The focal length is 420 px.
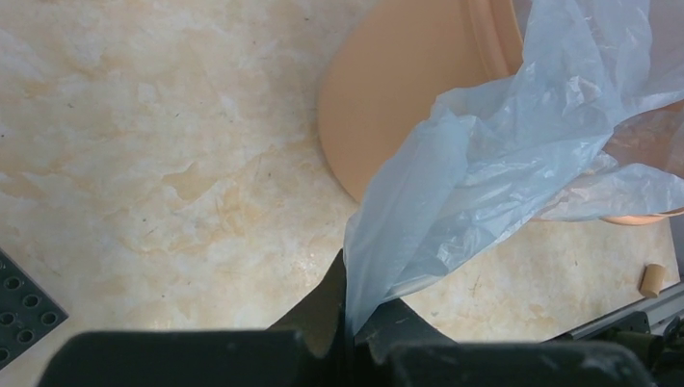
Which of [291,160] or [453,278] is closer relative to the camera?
[291,160]

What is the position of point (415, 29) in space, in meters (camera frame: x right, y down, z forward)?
(0.043, -0.095, 0.241)

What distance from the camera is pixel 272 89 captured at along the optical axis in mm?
394

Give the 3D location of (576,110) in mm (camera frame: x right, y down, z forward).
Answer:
(90, -32, 157)

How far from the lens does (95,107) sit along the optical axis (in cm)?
32.4

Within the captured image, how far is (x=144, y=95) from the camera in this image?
341 millimetres

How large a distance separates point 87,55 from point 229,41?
0.11 m

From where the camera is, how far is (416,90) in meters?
0.25

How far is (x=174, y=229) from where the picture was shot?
33.8 centimetres

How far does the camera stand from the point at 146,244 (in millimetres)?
327

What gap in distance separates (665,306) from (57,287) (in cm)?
83.2

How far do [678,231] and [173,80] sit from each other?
2.899 ft

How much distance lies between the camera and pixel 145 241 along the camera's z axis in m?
0.33

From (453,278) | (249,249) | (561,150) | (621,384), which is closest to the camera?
(621,384)

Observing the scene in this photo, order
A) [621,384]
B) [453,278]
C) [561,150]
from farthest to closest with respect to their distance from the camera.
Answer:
1. [453,278]
2. [561,150]
3. [621,384]

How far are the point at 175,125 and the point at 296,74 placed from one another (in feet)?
0.41

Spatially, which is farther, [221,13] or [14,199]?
[221,13]

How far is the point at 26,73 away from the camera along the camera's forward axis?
30.6cm

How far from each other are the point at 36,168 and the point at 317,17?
281 millimetres

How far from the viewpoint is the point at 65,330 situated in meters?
0.29

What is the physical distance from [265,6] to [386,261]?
14.29 inches

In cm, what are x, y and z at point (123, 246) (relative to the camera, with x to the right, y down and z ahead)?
(-16.7, 4.1, 32.0)

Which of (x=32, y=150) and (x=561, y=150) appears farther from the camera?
(x=32, y=150)
